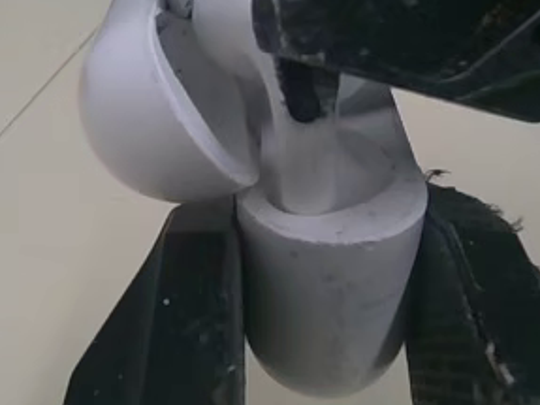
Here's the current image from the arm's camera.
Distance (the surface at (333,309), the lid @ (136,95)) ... 3.0 centimetres.
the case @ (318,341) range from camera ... 8.0 centimetres.
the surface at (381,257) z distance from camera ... 7.3 centimetres.
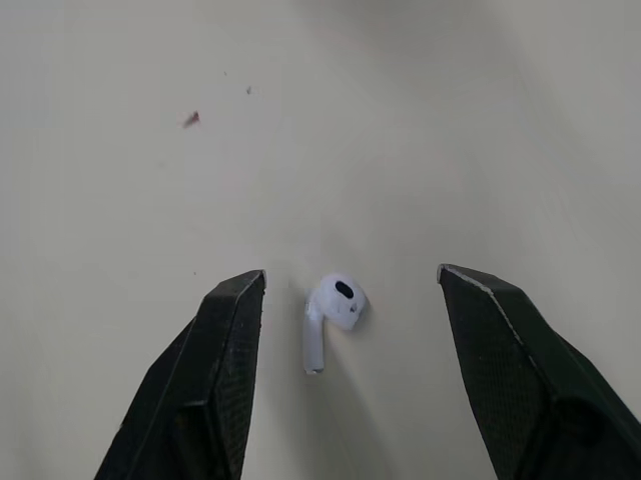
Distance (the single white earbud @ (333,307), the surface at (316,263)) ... 1.4 centimetres.
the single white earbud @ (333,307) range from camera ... 11.3 centimetres.
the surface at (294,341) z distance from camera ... 11.3 centimetres.
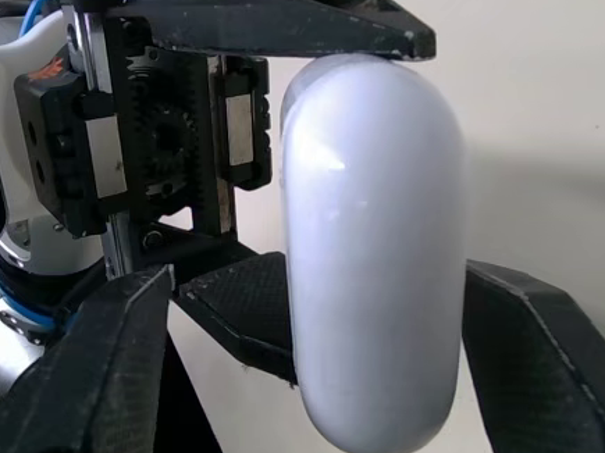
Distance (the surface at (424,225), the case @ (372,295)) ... 1.0 centimetres.
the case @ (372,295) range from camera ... 6.6 centimetres.
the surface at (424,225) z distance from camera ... 6.5 centimetres.
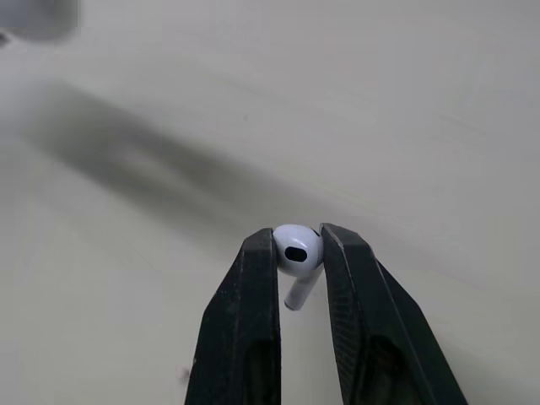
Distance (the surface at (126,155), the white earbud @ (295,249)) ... 18.3 centimetres.
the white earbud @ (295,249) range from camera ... 9.2 centimetres.
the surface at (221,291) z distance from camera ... 7.2 centimetres.
